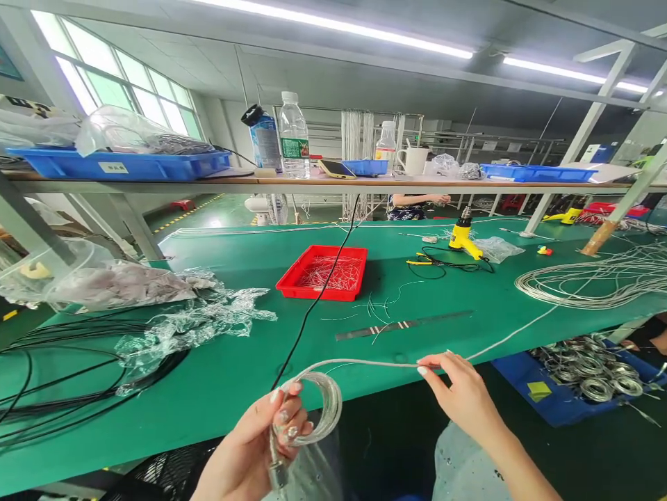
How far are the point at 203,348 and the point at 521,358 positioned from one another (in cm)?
131.4

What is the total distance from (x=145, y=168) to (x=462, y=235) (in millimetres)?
1109

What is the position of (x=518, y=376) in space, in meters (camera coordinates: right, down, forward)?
(0.900, 0.816, 0.962)

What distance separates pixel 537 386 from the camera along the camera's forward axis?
864 mm

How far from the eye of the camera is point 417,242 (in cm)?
113.4

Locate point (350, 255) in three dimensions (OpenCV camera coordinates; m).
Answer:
(0.078, 0.027, 0.985)

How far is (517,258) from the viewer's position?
938 mm

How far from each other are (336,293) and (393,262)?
0.363 meters

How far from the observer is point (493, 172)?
837mm

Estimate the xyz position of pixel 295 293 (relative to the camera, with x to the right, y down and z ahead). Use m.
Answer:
(-0.110, 0.170, 0.706)

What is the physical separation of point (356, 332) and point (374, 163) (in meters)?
0.618

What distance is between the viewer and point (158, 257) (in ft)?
3.250

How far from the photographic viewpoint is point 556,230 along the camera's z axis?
1.473 meters

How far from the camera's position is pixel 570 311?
1.852 ft

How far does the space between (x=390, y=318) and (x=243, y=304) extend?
16.53 inches

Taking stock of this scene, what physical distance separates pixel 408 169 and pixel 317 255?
0.588 meters

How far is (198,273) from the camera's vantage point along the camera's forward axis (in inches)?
34.36

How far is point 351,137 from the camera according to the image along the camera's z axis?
223.0 cm
